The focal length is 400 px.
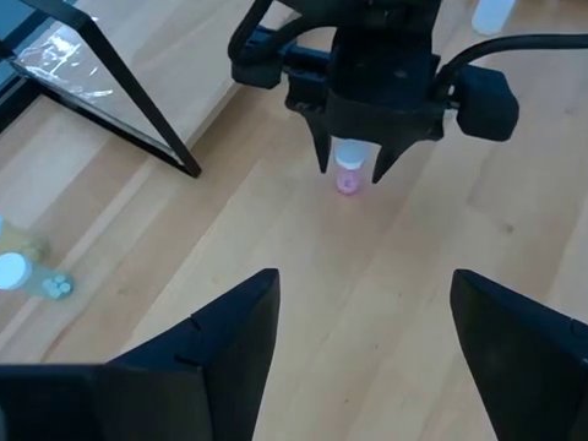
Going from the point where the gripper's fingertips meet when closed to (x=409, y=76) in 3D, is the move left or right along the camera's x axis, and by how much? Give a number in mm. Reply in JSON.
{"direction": "right", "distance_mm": 41}

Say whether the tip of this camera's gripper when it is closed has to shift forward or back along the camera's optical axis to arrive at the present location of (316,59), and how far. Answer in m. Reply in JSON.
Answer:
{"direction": "forward", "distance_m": 0.151}

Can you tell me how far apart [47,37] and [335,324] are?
0.383 meters

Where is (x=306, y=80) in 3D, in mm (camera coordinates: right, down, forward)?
(9, -90, 256)

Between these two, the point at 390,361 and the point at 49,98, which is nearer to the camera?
the point at 390,361

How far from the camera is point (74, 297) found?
1.153 feet

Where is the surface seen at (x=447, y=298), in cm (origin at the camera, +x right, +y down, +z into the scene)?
(12.8, 6.5, 31.9)

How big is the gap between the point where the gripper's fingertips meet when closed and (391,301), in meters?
0.229

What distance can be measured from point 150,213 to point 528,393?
35.4cm

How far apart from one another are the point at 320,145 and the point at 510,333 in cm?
24.7

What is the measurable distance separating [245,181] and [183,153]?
0.062 m

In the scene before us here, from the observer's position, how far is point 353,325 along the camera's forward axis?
32.0 centimetres

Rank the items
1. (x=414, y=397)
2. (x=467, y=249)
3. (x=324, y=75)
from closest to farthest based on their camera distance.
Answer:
(x=324, y=75) < (x=414, y=397) < (x=467, y=249)

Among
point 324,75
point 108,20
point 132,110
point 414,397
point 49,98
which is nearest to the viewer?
point 324,75

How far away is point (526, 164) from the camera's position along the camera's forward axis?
0.356m

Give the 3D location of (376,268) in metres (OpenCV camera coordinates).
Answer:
(0.071, 0.041, 0.335)

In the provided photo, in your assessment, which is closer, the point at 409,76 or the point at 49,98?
the point at 409,76

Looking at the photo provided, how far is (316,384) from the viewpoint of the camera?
0.307 meters

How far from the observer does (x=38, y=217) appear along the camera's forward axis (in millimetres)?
382

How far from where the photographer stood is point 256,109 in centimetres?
40.4

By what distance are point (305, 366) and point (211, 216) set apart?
0.156 metres

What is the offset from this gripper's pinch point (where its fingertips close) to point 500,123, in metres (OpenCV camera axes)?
(0.111, -0.082, 0.132)

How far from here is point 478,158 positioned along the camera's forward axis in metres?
0.362

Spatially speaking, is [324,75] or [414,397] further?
[414,397]

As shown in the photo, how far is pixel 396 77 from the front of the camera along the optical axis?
20.3 cm

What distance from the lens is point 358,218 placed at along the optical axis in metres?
0.352

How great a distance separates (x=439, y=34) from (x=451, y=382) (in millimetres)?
353
